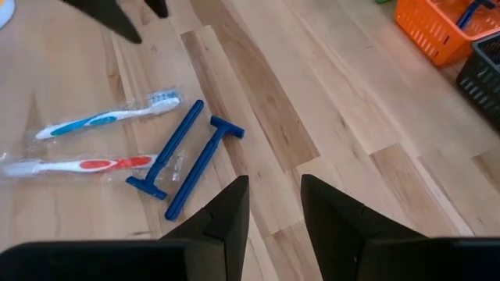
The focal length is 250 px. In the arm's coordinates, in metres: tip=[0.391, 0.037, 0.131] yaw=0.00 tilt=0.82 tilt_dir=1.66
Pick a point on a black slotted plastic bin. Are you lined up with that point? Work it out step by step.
Black slotted plastic bin: pixel (478, 79)
Where the gripper would land, going straight down: (281, 226)
Offset right in the picture ≈ 0.206 m
Offset up in the picture ≈ 0.138 m
Picture right, in the arm's axes = (cos(yaw), sin(yaw)) = (cos(0.00), sin(0.00)) = (1.000, 0.000)
Picture up, in the arm's axes = (-sin(yaw), cos(yaw)) = (0.000, 1.000)
Move = offset right · picture right + offset up · picture up = 0.206 · (1.000, 0.000) + 0.138 · (0.000, 1.000) = (0.206, 0.138) m
New position = tip + move = (0.391, 0.037) + (0.206, 0.138) = (0.597, 0.175) m
Distance to move = √(0.206² + 0.138²) = 0.248 m
Lined up (within 0.02 m)? 0.248 ≥ 0.02, so no
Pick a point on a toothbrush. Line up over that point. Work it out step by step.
Toothbrush: pixel (164, 98)
Where the gripper would land, going straight down: (281, 226)
Offset right in the picture ≈ -0.126 m
Offset up in the picture ≈ 0.138 m
Picture right, in the arm's axes = (cos(yaw), sin(yaw)) = (cos(0.00), sin(0.00)) = (1.000, 0.000)
Picture up, in the arm's axes = (-sin(yaw), cos(yaw)) = (0.000, 1.000)
Move = offset right · picture right + offset up · picture up = -0.126 · (1.000, 0.000) + 0.138 · (0.000, 1.000) = (-0.126, 0.138) m
New position = tip + move = (0.391, 0.037) + (-0.126, 0.138) = (0.265, 0.175) m
Distance to move = √((-0.126)² + 0.138²) = 0.187 m
Already lined up (within 0.02 m)? 0.187 ≥ 0.02, so no
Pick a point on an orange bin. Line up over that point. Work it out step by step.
Orange bin: pixel (427, 18)
Where the gripper would land, going straight down: (281, 226)
Offset right in the picture ≈ 0.171 m
Offset up in the picture ≈ 0.213 m
Picture right, in the arm's axes = (cos(yaw), sin(yaw)) = (cos(0.00), sin(0.00)) = (1.000, 0.000)
Picture up, in the arm's axes = (-sin(yaw), cos(yaw)) = (0.000, 1.000)
Move = offset right · picture right + offset up · picture up = 0.171 · (1.000, 0.000) + 0.213 · (0.000, 1.000) = (0.171, 0.213) m
New position = tip + move = (0.391, 0.037) + (0.171, 0.213) = (0.562, 0.250) m
Distance to move = √(0.171² + 0.213²) = 0.273 m
Already lined up (within 0.02 m)? 0.273 ≥ 0.02, so no
